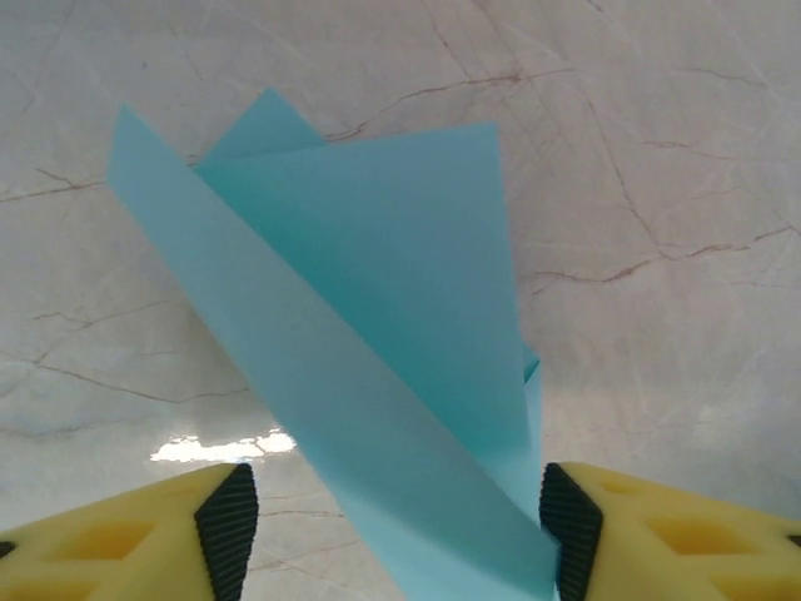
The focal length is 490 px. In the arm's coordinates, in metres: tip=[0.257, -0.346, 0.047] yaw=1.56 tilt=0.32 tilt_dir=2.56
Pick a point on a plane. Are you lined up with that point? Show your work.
Plane: at (374, 326)
Where the gripper would land: (397, 488)
Error right in the picture ≈ 0.000 m
Error up in the picture ≈ 0.026 m
Picture right, in the arm's axes = (cos(yaw), sin(yaw)) = (cos(1.56), sin(1.56)) = (0.011, 1.000)
Picture up, in the arm's axes = (-sin(yaw), cos(yaw)) = (-1.000, 0.011)
Move = error right × picture right + error up × picture up = 0.000 × (0.011, 1.000) + 0.026 × (-1.000, 0.011) = (-0.026, 0.000) m
Target = tip + move = (0.257, -0.346) + (-0.026, 0.000) = (0.231, -0.346) m
Distance to move = √((-0.026)² + 0.000²) = 0.026 m
Lined up (within 0.02 m)? 0.026 ≥ 0.02, so no
